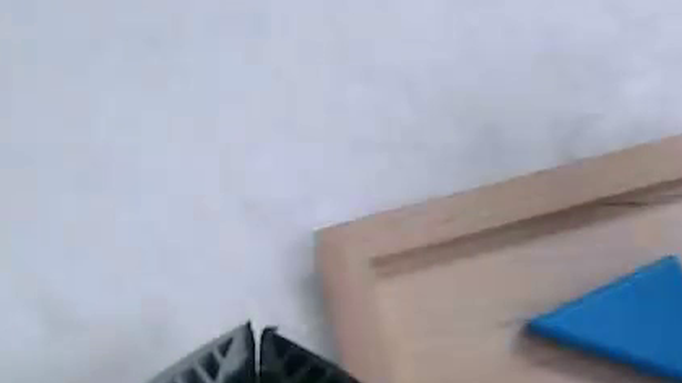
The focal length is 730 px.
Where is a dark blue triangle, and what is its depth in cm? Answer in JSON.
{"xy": [648, 322], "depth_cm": 15.6}
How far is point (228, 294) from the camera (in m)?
0.170
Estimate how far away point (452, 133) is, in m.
0.175
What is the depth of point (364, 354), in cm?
16.1
